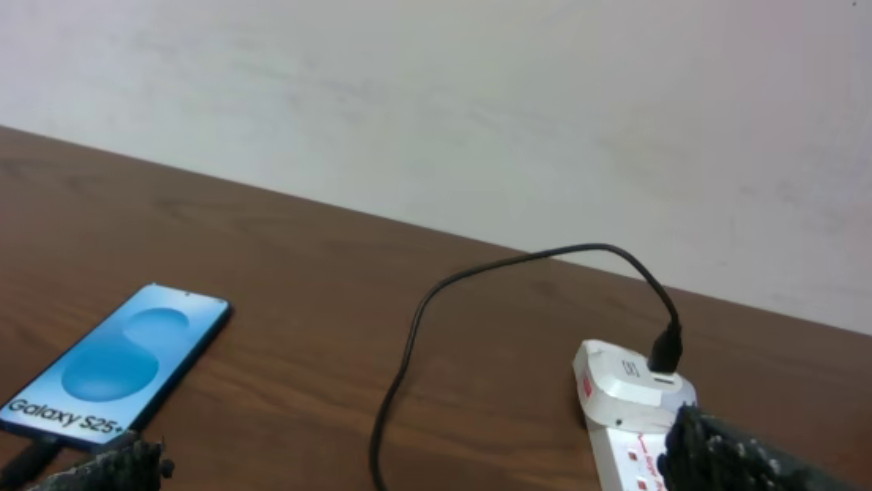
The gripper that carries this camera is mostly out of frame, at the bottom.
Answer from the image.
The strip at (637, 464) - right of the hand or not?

yes

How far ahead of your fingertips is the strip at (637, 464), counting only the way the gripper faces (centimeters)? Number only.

17

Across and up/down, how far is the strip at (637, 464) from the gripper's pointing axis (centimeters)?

15 right / 16 down

